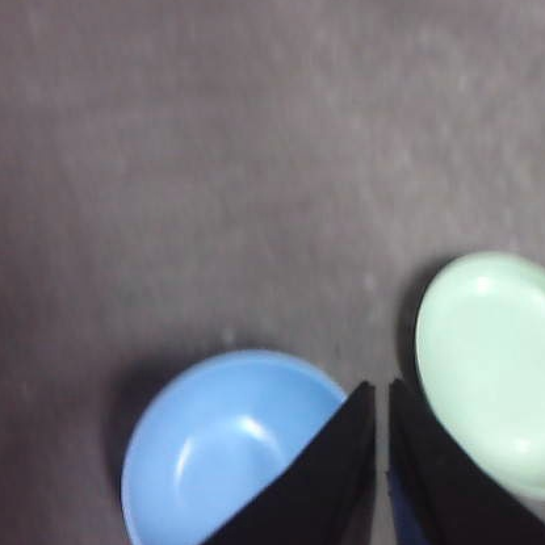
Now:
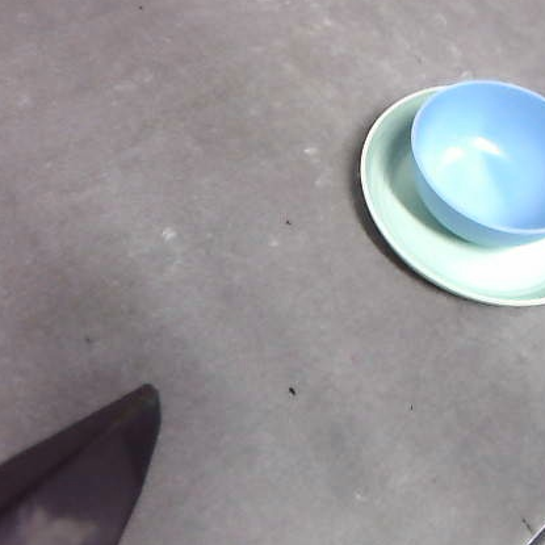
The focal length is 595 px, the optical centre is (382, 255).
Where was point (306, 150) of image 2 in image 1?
[365, 279]
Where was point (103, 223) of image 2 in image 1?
[174, 314]
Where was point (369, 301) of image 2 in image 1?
hidden
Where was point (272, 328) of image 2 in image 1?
hidden
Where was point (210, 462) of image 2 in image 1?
out of view
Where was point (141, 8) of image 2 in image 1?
[248, 101]
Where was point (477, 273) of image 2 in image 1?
[493, 447]
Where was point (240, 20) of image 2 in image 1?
[333, 137]
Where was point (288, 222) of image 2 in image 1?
[336, 350]
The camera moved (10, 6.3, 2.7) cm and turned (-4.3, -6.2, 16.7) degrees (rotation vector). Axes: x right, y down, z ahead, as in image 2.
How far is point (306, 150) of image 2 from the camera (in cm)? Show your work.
Same point in image 1: (365, 279)
Lens distortion: small
Without the rotation = (365, 279) rotated by (4.3, 6.2, -16.7) degrees = (430, 229)
Parallax in x = 430 − 306 = 124 px
Pixels from centre = 430 − 382 = 48 px
Depth = (focal length × move right − pixels from centre × move ahead) ÷ parallax = (595 × 10 − 48 × 2.7) ÷ 124 = (5950 − 129.6) ÷ 124 = 5820.4 ÷ 124 = 46.9 cm
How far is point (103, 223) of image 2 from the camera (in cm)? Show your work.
Same point in image 1: (174, 314)
Lens distortion: small
Without the rotation = (174, 314) rotated by (4.3, 6.2, -16.7) degrees = (263, 315)
Parallax in x = 263 − 103 = 160 px
Pixels from centre = 263 − 382 = -119 px
Depth = (focal length × move right − pixels from centre × move ahead) ÷ parallax = (595 × 10 − (-119) × 2.7) ÷ 160 = (5950 − (-321.3)) ÷ 160 = 6271.3 ÷ 160 = 39.2 cm
